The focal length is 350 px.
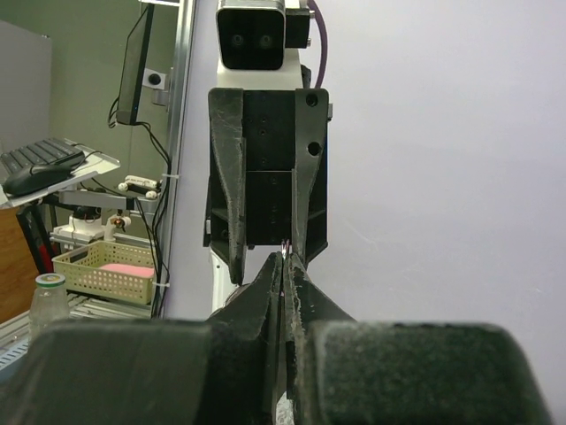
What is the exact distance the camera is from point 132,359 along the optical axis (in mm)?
32

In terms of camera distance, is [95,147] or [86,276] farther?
[95,147]

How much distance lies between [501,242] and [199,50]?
76.1 centimetres

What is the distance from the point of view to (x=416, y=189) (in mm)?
733

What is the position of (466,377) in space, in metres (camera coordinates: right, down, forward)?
(0.016, 0.014, 0.031)

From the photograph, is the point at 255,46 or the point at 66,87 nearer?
the point at 255,46

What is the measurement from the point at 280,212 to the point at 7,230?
7.722 feet

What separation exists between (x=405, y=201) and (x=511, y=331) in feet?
1.212

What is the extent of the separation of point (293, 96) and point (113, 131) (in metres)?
2.449

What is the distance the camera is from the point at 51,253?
139.5cm

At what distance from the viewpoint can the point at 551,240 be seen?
70.7cm

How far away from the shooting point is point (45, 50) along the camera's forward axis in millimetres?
2213

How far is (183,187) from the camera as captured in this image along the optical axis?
2.593 feet

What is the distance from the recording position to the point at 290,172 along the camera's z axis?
226 millimetres

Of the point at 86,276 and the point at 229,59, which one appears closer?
the point at 229,59

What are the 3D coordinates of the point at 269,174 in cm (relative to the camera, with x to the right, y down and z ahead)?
(-1.1, -2.7, 22.7)

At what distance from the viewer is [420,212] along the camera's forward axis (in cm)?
73.8

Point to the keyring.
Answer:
(284, 251)
